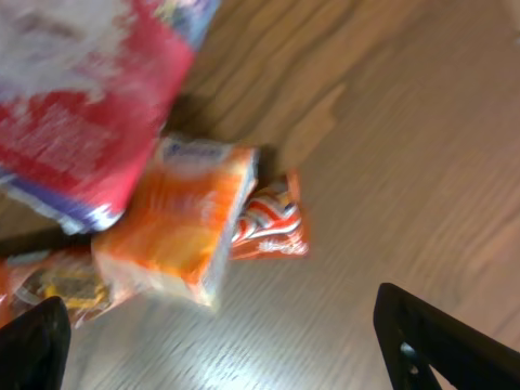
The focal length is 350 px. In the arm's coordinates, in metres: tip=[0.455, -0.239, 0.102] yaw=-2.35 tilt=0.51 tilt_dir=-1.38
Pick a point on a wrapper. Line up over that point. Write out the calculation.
Wrapper: at (18, 280)
Going straight down, the gripper lands at: (173, 275)
Offset right in the image ≈ -0.067 m
Offset up in the image ≈ -0.007 m
Image right, in the arm's axes = (cos(yaw), sin(yaw)) = (cos(-2.35), sin(-2.35)) = (-0.703, -0.711)
Image up, in the arm's axes = (-sin(yaw), cos(yaw)) = (0.711, -0.703)
Move = offset right × image right + offset up × image up = -0.067 × (-0.703, -0.711) + (-0.007) × (0.711, -0.703) = (0.042, 0.053) m
Target = tip + move = (0.455, -0.239) + (0.042, 0.053) = (0.497, -0.186) m
Distance to move = √(0.042² + 0.053²) = 0.068 m
Lined up already (within 0.02 m)? 0.068 ≥ 0.02, so no
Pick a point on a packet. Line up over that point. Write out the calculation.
Packet: at (161, 252)
Going straight down, the gripper lands at: (173, 275)
Offset right in the image ≈ -0.004 m
Offset up in the image ≈ 0.009 m
Image right, in the arm's axes = (cos(yaw), sin(yaw)) = (cos(-2.35), sin(-2.35)) = (-0.703, -0.711)
Image up, in the arm's axes = (-sin(yaw), cos(yaw)) = (0.711, -0.703)
Move = offset right × image right + offset up × image up = -0.004 × (-0.703, -0.711) + 0.009 × (0.711, -0.703) = (0.009, -0.003) m
Target = tip + move = (0.455, -0.239) + (0.009, -0.003) = (0.464, -0.242) m
Distance to move = √(0.009² + (-0.003)²) = 0.009 m
Lined up already (within 0.02 m)? 0.009 < 0.02, so yes
